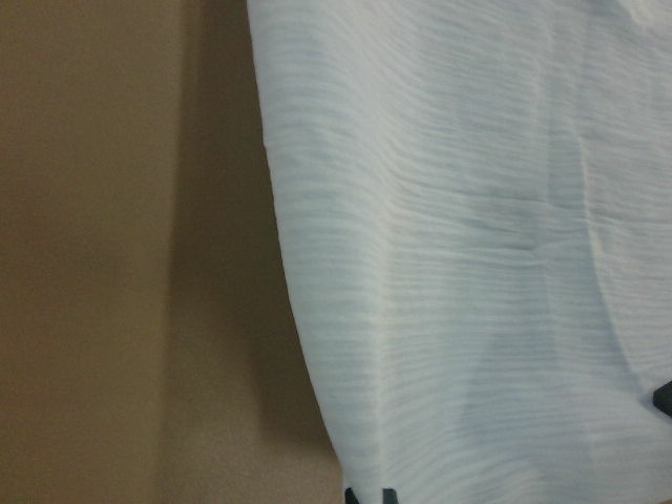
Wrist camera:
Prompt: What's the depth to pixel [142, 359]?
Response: 17.8 centimetres

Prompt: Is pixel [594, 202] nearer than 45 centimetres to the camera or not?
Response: yes

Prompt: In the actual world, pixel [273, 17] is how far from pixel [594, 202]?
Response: 18.2 centimetres

